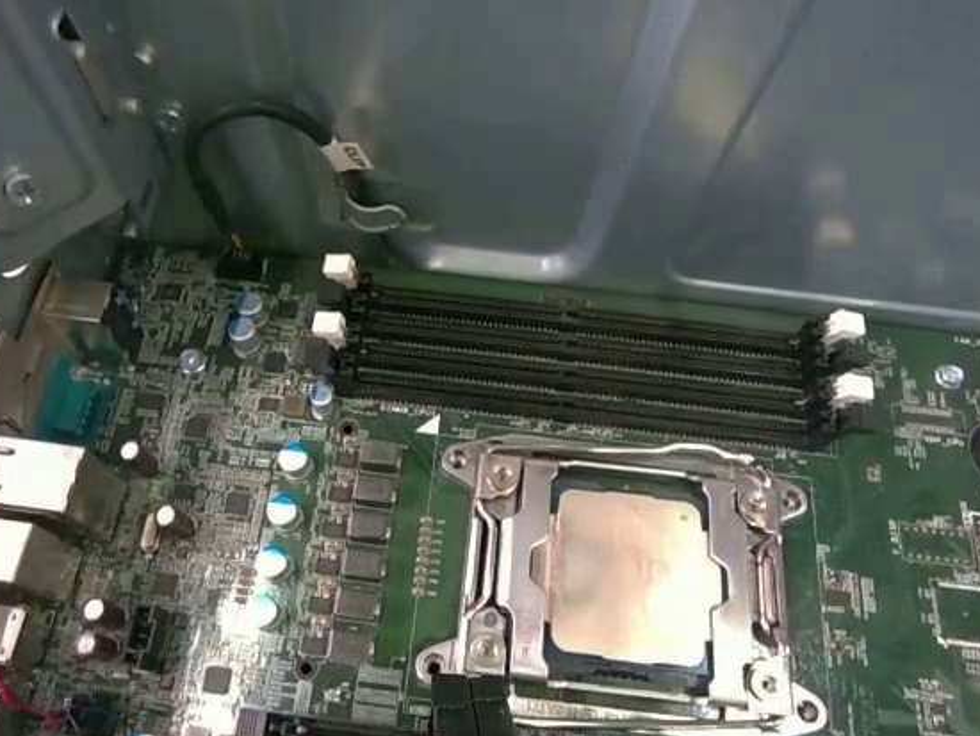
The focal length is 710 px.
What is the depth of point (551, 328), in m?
0.215
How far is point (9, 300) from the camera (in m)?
0.174
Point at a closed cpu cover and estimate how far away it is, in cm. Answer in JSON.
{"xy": [499, 567], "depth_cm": 18.3}
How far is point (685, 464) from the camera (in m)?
0.199
